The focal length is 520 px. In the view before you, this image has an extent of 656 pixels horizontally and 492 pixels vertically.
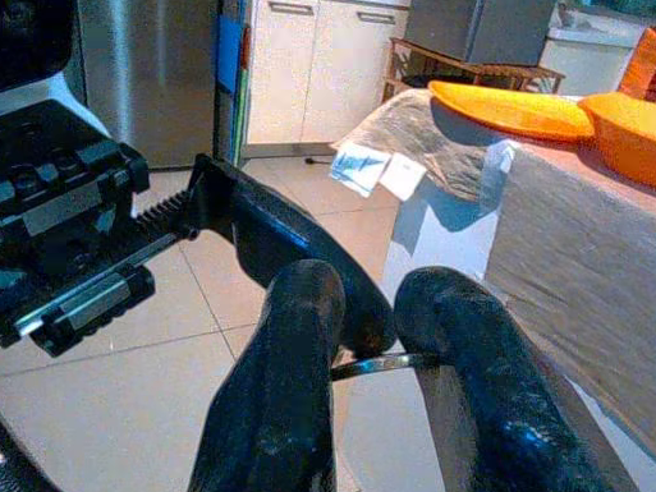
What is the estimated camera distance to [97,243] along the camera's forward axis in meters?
0.14

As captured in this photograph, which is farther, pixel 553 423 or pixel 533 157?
pixel 533 157

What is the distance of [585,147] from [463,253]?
20.1 cm

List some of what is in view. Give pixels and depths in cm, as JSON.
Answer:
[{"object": "spoon", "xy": [381, 362], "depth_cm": 9.1}]

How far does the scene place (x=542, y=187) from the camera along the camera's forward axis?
1.807 feet

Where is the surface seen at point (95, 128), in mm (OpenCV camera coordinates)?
(-59, -30, 130)

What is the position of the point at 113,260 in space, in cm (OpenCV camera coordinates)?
(-5.9, 0.4, 14.2)

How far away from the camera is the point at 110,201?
0.13 metres

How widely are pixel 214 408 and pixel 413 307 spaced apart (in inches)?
1.60

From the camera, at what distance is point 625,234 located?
1.561ft

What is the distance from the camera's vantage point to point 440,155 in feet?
2.23

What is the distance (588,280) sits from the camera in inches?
20.56

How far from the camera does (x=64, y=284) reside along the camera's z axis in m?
0.13

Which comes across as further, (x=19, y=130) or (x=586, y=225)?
(x=586, y=225)

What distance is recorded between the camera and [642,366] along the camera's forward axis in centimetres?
48.5

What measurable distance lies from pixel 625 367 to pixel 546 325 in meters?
0.10

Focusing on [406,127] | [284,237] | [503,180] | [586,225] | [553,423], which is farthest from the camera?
[406,127]

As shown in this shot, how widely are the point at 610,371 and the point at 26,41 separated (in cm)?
56.5
